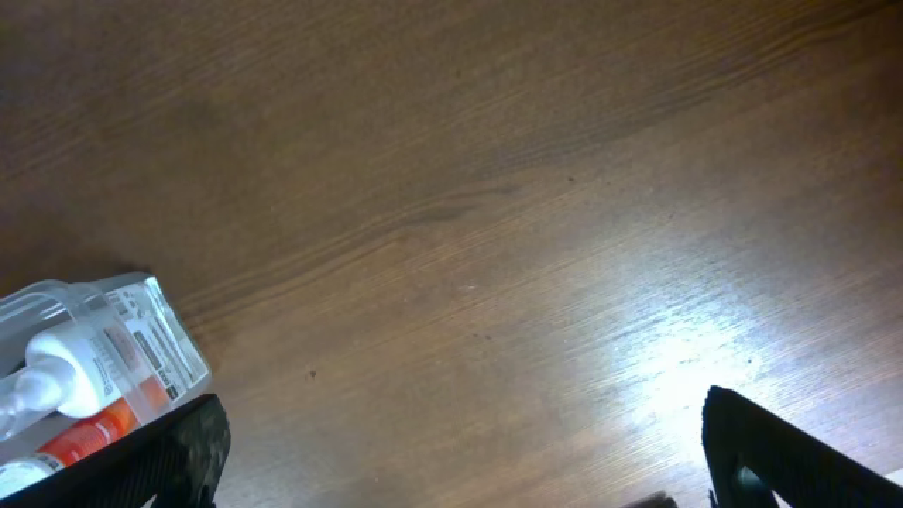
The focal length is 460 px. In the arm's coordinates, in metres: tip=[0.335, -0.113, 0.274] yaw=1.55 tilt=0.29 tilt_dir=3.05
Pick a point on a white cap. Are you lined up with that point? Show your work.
White cap: pixel (45, 380)
Going straight down, the gripper lands at: (443, 245)
Error right in the image: about -0.241 m
Error up in the image: about -0.068 m
Image right, in the arm's axes = (cos(yaw), sin(yaw)) = (cos(1.55), sin(1.55)) = (0.021, 1.000)
Image up, in the arm's axes = (-sin(yaw), cos(yaw)) = (-1.000, 0.021)
Move = error right * image right + error up * image up = -0.241 * (0.021, 1.000) + (-0.068) * (-1.000, 0.021) = (0.063, -0.242) m
New position = tip + move = (0.335, -0.113) + (0.063, -0.242) = (0.398, -0.355) m
Distance to move = sqrt(0.063^2 + (-0.242)^2) = 0.250 m
Lined up (within 0.02 m)? 0.250 >= 0.02, so no
